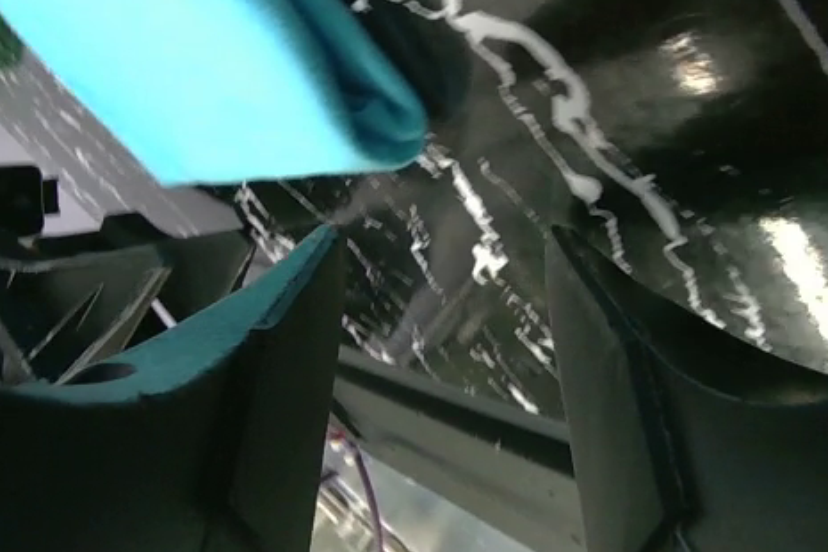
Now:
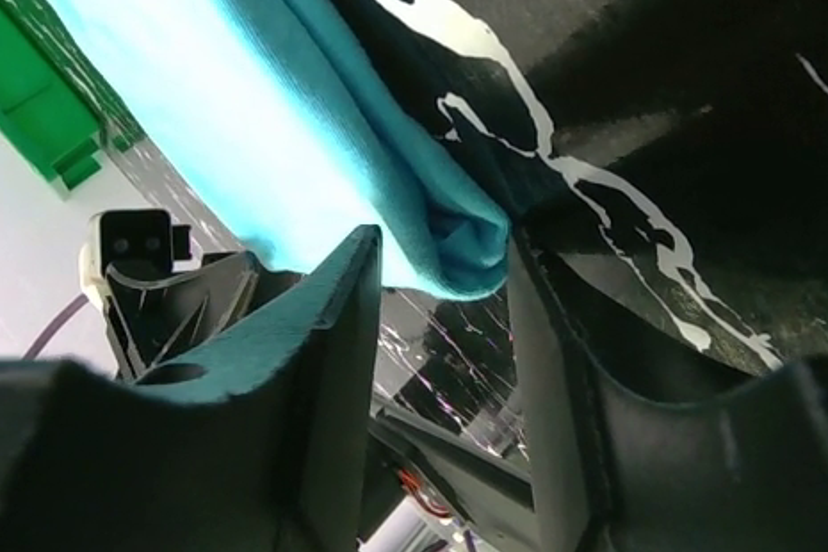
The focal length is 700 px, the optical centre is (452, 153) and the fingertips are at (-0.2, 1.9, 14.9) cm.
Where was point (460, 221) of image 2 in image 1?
[374, 96]
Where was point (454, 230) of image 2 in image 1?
[368, 103]
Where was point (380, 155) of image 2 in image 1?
[296, 24]
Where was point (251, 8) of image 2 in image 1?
out of view
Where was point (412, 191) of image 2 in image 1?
[329, 66]
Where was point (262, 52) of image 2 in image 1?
out of view
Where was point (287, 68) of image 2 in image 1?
out of view
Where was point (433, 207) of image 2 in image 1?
[349, 83]
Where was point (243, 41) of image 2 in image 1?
out of view
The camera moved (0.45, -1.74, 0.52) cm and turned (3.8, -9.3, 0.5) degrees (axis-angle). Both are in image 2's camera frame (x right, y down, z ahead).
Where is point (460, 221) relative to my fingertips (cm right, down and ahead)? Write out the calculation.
In image 1: (374, 96)
Lens distortion: small
With the camera's turn undone = (374, 96) rotated by (-3.8, 9.3, -0.5) degrees = (488, 143)
Parallax in y = 143 - 221 = -78 px
Pixels from centre = 143 - 153 = -10 px
Depth = (focal length × move down - pixels from centre × move ahead) / parallax = (700 × (-1.74) - (-10) × 0.52) / (-78) = (-1218 - (-5.2)) / (-78) = -1212.8 / (-78) = 15.5 cm
Right of the camera = (x - centre x) × depth / focal length = (460 - 452) × 15.5 / 700 = 0.2 cm
Down from the camera = (y - centre y) × depth / focal length = (221 - 153) × 15.5 / 700 = 1.5 cm
From the fingertips = (right, down, depth) - fingertips = (0.2, 1.5, 15.5) - (-0.2, 1.9, 14.9) = (0.4, -0.4, 0.6) cm
Between the fingers? maybe
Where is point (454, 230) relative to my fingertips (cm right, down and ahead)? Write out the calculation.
In image 1: (368, 103)
Lens distortion: small
With the camera's turn undone = (368, 103) rotated by (-3.8, 9.3, -0.5) degrees = (482, 150)
Parallax in y = 150 - 230 = -80 px
Pixels from centre = 150 - 153 = -3 px
Depth = (focal length × move down - pixels from centre × move ahead) / parallax = (700 × (-1.74) - (-3) × 0.52) / (-80) = (-1218 - (-1.56)) / (-80) = -1216.44 / (-80) = 15.2 cm
Right of the camera = (x - centre x) × depth / focal length = (454 - 452) × 15.2 / 700 = 0.0 cm
Down from the camera = (y - centre y) × depth / focal length = (230 - 153) × 15.2 / 700 = 1.7 cm
From the fingertips = (right, down, depth) - fingertips = (0.0, 1.7, 15.2) - (-0.2, 1.9, 14.9) = (0.2, -0.2, 0.3) cm
Between the fingers? yes
